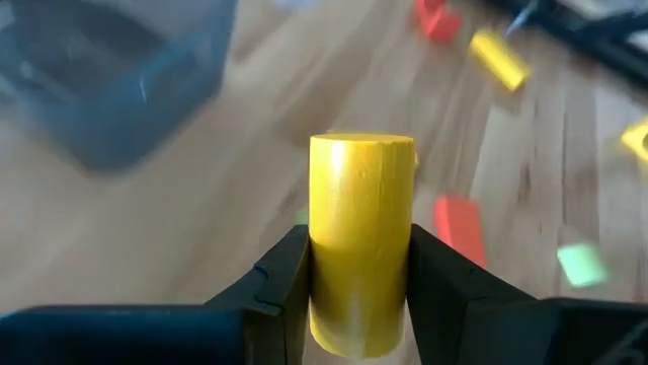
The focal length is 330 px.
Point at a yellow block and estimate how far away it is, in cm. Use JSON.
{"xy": [360, 191], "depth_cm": 8.2}
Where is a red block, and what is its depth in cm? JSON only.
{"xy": [458, 224], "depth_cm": 24.5}
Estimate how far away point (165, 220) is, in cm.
20.2
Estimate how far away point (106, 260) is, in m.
0.183
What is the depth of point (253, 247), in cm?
20.9
